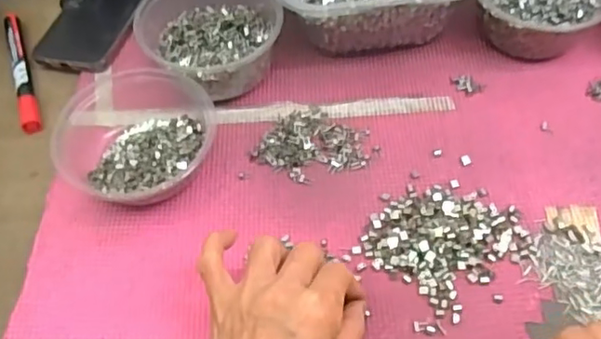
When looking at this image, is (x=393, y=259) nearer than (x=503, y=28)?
Yes

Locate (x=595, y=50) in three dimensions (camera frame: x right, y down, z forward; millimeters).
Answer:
(251, -101, 494)

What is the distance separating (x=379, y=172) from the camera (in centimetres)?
44.3

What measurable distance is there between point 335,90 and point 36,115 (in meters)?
0.251

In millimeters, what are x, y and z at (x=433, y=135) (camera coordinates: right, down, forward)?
(103, -26, 457)

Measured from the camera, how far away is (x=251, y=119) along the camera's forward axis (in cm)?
48.1

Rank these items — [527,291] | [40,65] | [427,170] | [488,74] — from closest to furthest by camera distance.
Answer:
[527,291]
[427,170]
[488,74]
[40,65]

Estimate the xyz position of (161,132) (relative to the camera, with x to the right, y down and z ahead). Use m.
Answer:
(-0.108, -0.028, 0.460)

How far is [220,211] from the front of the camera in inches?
17.18

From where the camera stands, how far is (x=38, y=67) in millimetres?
537

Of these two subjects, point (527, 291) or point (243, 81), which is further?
point (243, 81)

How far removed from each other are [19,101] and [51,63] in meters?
0.045

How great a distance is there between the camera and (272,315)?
309 mm

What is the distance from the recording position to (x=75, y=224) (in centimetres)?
43.2

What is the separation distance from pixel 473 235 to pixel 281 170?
0.148 metres

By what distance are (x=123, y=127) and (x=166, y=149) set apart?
6.5cm

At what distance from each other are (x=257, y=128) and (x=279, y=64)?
0.067 m

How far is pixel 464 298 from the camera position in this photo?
1.250 ft

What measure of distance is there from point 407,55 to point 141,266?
0.911ft

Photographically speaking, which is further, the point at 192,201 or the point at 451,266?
the point at 192,201

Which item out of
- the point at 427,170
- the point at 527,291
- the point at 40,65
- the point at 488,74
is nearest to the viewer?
the point at 527,291

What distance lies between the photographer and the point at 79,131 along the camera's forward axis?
482 mm

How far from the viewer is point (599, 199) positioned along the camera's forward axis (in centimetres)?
41.8
